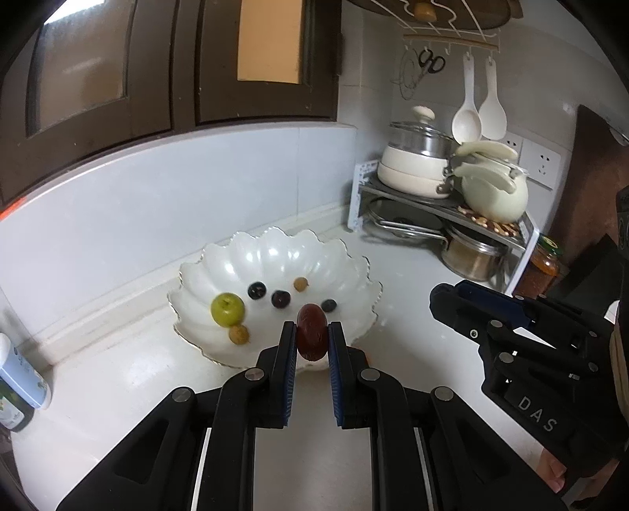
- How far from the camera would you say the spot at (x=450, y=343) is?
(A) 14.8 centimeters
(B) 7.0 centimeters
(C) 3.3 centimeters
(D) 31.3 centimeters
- D
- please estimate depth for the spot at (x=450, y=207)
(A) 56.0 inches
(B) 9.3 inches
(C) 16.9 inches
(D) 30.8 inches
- C
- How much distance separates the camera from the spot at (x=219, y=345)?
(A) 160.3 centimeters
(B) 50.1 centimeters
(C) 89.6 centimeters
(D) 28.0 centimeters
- D
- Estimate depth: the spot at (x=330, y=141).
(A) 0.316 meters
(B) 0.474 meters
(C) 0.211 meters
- B
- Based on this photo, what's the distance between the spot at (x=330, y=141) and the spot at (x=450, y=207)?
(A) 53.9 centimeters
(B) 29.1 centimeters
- B
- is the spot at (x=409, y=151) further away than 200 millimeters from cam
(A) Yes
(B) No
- A
